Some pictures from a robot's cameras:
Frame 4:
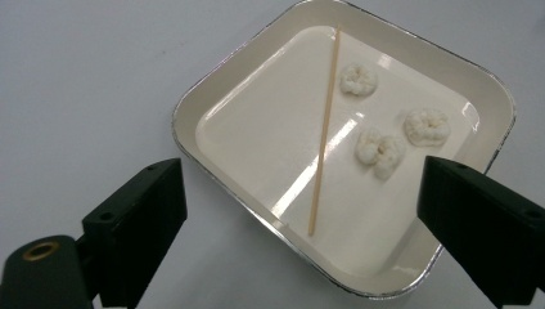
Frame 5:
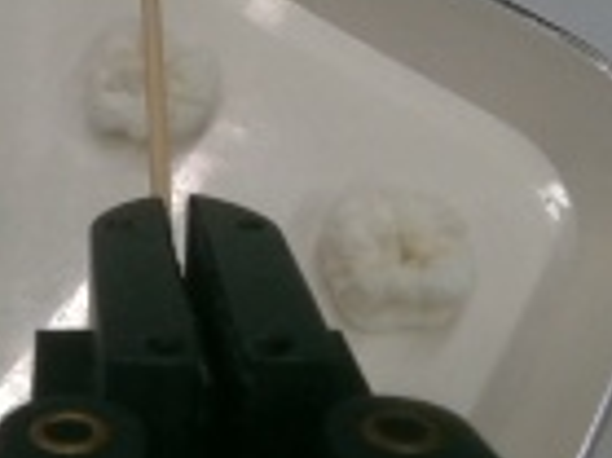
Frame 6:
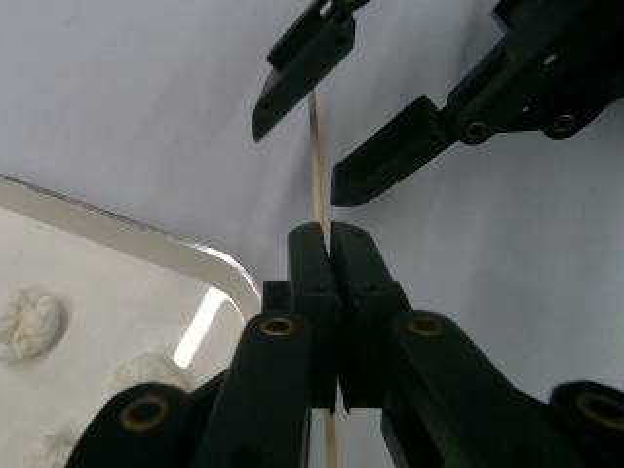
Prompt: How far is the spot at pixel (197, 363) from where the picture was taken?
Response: 143 millimeters

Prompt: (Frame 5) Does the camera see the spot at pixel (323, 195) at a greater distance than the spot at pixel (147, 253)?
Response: Yes

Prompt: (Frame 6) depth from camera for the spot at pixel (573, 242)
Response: 172 millimeters

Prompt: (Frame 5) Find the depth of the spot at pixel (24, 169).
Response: 152 millimeters

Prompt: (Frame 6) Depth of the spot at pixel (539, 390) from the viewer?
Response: 152 millimeters

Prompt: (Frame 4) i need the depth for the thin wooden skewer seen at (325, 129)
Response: 166 millimeters

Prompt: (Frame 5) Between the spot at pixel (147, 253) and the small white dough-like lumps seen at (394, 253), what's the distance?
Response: 67 millimeters

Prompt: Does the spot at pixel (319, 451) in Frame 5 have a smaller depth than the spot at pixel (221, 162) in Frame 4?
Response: Yes

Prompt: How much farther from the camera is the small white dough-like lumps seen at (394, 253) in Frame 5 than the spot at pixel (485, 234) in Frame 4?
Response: 84 millimeters

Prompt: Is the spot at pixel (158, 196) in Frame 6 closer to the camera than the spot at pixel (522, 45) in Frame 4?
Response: Yes

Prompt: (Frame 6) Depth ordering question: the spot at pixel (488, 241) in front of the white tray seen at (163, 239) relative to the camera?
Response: No

